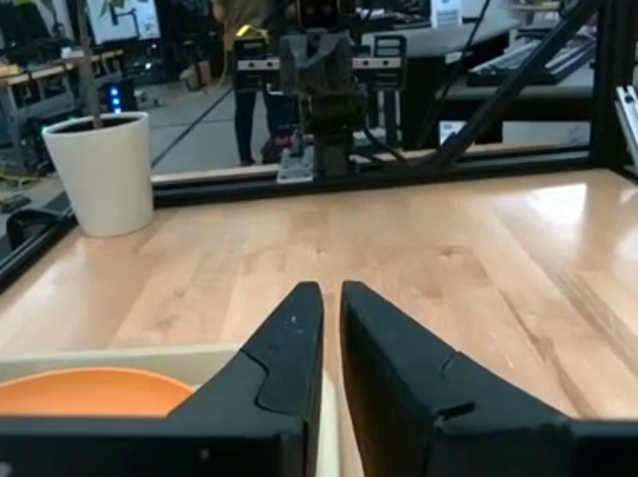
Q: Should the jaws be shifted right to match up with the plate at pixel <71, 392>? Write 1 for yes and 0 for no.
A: 0
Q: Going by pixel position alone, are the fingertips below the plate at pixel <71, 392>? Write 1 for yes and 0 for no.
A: 0.
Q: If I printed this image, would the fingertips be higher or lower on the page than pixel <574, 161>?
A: In the image, the fingertips appear lower than pixel <574, 161>.
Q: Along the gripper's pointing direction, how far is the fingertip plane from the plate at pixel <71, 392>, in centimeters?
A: About 21.3 cm, forward only.
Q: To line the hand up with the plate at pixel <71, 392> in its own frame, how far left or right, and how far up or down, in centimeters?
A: You'd move 15.5 cm left and 18.5 cm down.
